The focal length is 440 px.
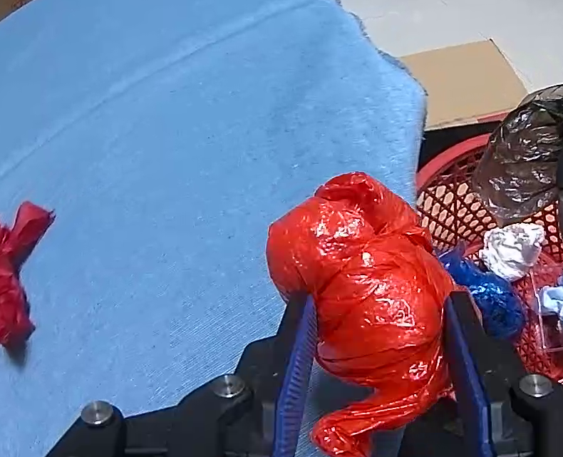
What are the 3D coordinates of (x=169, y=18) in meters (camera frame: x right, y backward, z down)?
(-0.132, -0.430, -0.223)

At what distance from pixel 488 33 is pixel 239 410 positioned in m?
1.431

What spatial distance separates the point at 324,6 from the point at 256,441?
0.401 metres

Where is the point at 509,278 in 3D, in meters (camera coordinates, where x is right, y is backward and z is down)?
(0.215, -0.376, 0.051)

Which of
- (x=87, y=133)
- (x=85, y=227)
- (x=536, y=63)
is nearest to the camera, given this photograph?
(x=85, y=227)

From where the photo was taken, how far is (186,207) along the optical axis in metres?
0.300

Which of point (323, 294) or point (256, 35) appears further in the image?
point (256, 35)

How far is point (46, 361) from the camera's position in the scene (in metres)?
0.270

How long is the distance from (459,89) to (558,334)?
0.344 m

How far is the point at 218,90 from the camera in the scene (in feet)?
1.147

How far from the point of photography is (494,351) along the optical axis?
3.26 inches

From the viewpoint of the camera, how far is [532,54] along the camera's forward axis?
109.3cm

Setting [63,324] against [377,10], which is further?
[377,10]

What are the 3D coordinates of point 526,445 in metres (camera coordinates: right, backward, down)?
(0.039, -0.059, 0.038)

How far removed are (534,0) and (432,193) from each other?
54.72 inches

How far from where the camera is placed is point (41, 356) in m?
0.273

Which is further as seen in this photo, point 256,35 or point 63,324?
point 256,35

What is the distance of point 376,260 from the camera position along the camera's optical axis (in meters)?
0.117

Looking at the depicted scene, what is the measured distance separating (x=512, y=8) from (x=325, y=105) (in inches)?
52.80

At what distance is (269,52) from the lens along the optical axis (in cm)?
35.9

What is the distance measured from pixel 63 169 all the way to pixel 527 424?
0.384 m

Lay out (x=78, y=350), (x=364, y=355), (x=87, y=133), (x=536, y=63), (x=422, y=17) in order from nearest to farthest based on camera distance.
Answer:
(x=364, y=355) < (x=78, y=350) < (x=87, y=133) < (x=536, y=63) < (x=422, y=17)

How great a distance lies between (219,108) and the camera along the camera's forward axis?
0.338m
